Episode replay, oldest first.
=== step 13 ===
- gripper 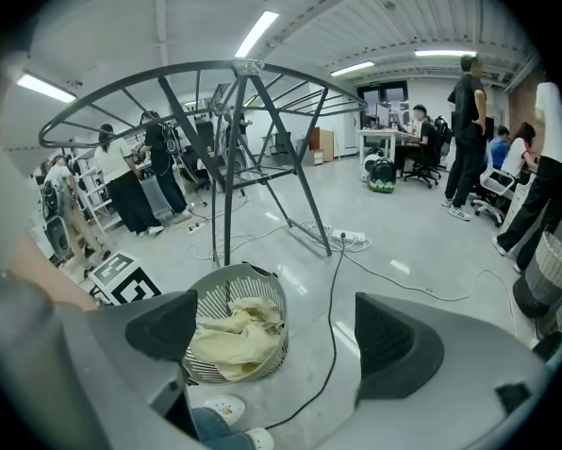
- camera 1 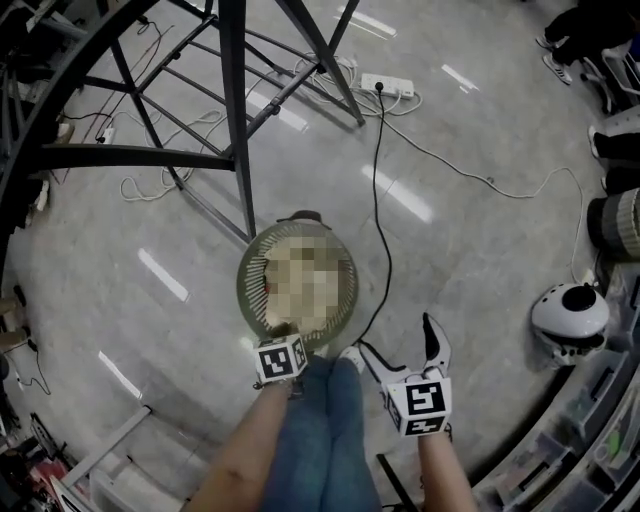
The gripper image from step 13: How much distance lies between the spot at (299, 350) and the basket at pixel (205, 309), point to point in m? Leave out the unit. 0.39
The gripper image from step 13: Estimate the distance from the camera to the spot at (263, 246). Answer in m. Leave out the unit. 1.03
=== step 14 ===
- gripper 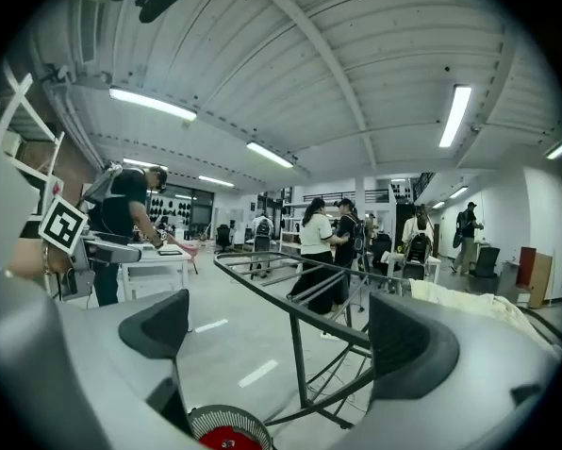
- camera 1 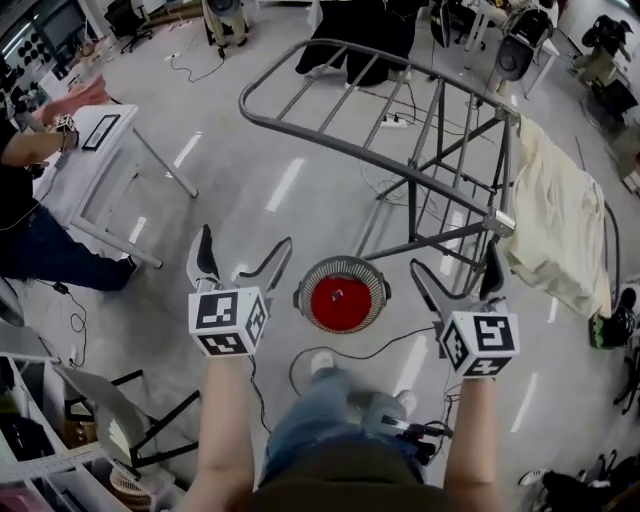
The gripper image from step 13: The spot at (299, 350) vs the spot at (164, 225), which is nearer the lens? spot at (299, 350)
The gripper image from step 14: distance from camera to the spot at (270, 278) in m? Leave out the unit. 3.01
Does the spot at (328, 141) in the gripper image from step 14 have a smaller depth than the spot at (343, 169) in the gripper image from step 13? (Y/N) Y
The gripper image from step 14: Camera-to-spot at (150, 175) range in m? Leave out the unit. 1.01
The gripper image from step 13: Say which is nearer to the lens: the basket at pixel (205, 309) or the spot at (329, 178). basket at pixel (205, 309)
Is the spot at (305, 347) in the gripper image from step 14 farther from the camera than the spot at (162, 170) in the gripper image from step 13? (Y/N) N
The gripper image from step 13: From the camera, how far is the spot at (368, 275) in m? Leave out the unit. 0.68
